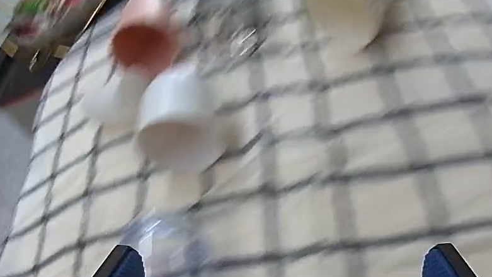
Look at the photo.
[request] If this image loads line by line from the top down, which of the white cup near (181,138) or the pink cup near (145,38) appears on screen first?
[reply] the pink cup
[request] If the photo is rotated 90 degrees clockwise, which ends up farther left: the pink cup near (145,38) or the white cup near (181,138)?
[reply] the white cup
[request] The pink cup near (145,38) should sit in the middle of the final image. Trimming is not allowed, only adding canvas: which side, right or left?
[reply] left
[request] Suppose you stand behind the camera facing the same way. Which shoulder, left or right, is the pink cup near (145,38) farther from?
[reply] right
